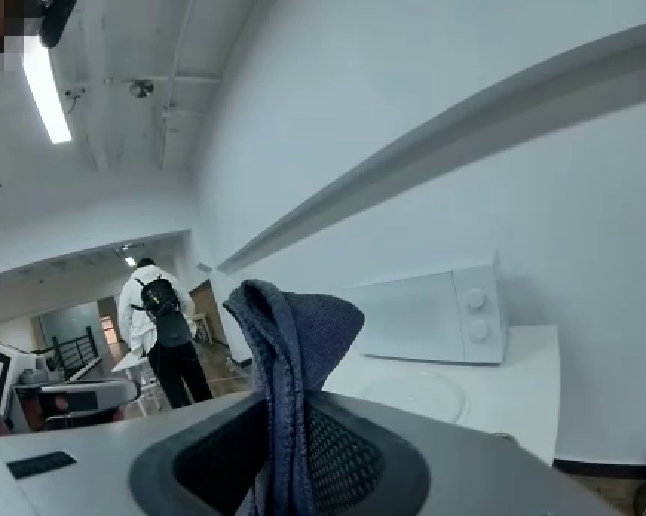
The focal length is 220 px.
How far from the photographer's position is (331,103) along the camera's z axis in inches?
38.76

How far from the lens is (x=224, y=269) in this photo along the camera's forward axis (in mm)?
2868

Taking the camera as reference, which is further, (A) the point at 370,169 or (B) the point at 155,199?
(B) the point at 155,199

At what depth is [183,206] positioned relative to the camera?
284.3cm

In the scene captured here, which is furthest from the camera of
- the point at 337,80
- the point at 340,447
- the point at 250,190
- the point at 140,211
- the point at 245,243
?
the point at 140,211

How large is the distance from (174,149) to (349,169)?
2706 mm

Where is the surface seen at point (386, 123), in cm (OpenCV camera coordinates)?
(25.9, -52.4, 82.7)

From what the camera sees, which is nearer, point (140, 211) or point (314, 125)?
point (314, 125)

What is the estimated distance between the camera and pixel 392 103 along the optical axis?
2.574 ft

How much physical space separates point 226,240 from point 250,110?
134.6 cm

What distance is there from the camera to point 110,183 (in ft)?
7.21

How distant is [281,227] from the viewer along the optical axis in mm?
1759

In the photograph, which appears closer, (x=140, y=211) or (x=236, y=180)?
(x=236, y=180)

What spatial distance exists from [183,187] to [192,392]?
2.80m

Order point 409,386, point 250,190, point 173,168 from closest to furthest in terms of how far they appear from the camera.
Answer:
1. point 409,386
2. point 250,190
3. point 173,168

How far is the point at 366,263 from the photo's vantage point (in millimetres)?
1245

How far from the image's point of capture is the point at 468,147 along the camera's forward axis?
77.3cm

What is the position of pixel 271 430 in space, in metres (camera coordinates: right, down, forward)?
(-0.020, 0.073, 0.077)

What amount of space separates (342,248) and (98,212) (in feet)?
10.16

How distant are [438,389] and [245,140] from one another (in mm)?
1904

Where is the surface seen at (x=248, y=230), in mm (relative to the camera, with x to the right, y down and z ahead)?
(-630, -244, 1858)

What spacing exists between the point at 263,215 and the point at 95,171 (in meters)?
2.79

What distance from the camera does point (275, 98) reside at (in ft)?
4.14
